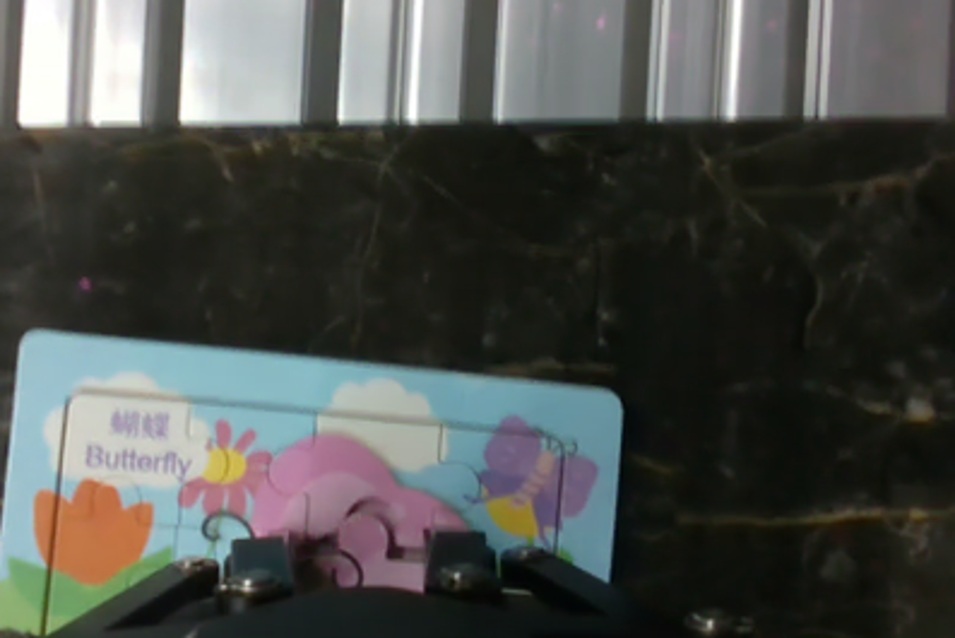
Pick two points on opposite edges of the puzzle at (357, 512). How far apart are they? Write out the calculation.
True span ≈ 14.7 cm
Edge pixels: (7, 479), (611, 537)
Span in pixels = sqrt((611 - 7)^2 + (537 - 479)^2) = 607 px
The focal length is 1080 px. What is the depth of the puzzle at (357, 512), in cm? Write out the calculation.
Depth = focal length * true span / span in pixels = 1080 * 14.7 / 607 = 26.2 cm
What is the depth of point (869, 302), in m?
0.27
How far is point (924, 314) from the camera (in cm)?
26.9
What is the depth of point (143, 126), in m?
0.27
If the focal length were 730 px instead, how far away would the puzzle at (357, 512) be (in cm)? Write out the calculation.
Depth = focal length * true span / span in pixels = 730 * 14.7 / 607 = 17.7 cm
